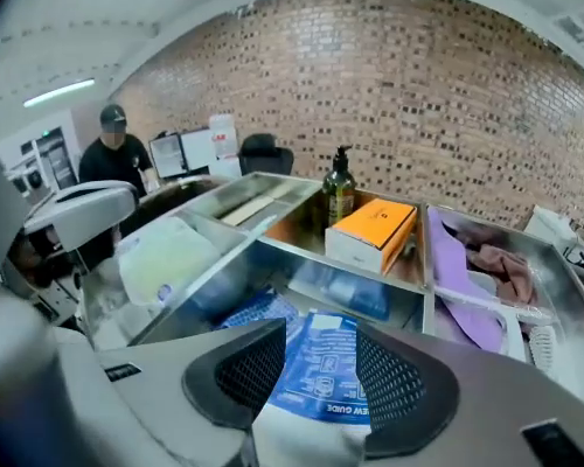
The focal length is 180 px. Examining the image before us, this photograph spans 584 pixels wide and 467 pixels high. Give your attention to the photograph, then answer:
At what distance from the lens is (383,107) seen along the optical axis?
1645 millimetres

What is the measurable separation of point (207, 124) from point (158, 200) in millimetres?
2912

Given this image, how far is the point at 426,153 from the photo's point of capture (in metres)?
1.710

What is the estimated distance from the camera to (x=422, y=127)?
5.176ft

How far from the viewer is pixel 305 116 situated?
206.8cm

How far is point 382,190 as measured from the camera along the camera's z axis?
2.214 m

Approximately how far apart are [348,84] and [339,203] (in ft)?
7.177

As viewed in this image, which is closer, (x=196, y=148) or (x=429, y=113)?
(x=429, y=113)

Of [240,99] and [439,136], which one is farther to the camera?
[240,99]

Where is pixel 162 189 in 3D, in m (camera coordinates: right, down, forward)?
(-0.565, -0.190, 0.687)

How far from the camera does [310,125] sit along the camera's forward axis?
211.3 cm

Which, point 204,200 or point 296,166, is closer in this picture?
point 204,200

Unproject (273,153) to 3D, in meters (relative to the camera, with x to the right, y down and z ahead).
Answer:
(-0.193, -0.808, 1.711)

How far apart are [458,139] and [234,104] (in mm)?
3127

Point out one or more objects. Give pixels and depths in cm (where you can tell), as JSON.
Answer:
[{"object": "blue packet", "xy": [321, 368]}, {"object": "white brush", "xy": [546, 342]}, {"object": "orange box", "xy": [376, 225]}, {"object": "green bottle", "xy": [339, 187], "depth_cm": 35.0}]

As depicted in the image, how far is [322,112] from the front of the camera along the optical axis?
6.436 ft

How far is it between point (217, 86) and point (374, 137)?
98.79 inches

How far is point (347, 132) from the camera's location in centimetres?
198.1
